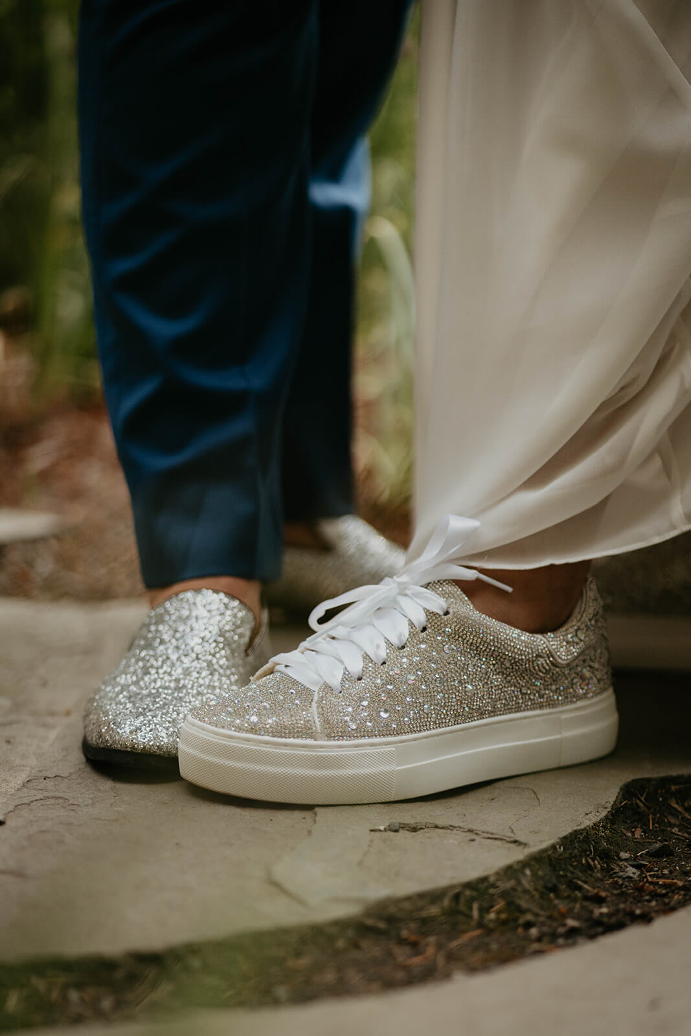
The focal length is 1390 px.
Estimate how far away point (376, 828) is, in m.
0.78
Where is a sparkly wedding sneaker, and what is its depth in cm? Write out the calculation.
Position in the image: (408, 697)
Opposite edges: (178, 746), (607, 656)
Size in the image = sqrt((607 - 178)^2 + (746 - 656)^2) = 438 px
True size: about 26.2 cm
Depth = focal length * true size / size in the image = 1390 * 26.2 / 438 = 83.1 cm
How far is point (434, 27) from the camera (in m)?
0.86
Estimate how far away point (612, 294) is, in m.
0.81
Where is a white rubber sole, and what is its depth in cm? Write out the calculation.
Position in the image: (396, 755)
Opposite edges: (181, 774), (613, 737)
Size in the image = sqrt((613 - 181)^2 + (774 - 737)^2) = 434 px
True size: about 25.2 cm
Depth = focal length * true size / size in the image = 1390 * 25.2 / 434 = 80.7 cm
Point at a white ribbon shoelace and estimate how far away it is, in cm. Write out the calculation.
Position in the image: (379, 612)
Opposite edges: (253, 678), (478, 523)
Size in the image = sqrt((478 - 253)^2 + (678 - 523)^2) = 273 px
True size: about 16.7 cm
Depth = focal length * true size / size in the image = 1390 * 16.7 / 273 = 85.0 cm
